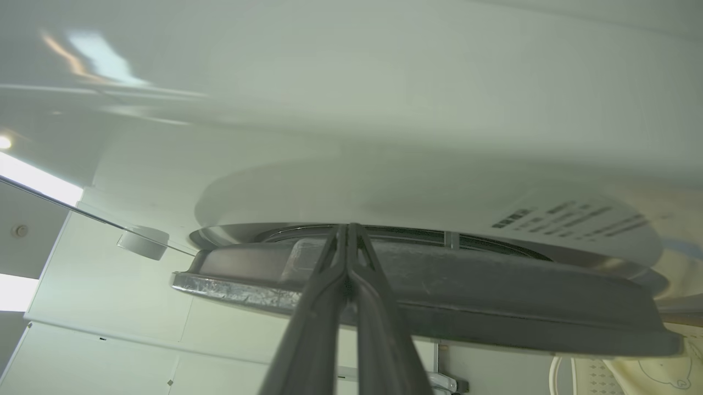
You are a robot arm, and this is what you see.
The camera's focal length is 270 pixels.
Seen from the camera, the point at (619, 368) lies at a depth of 37.3 cm.
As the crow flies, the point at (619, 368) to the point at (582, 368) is 5.1 cm.
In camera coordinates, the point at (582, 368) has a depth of 41.1 cm.
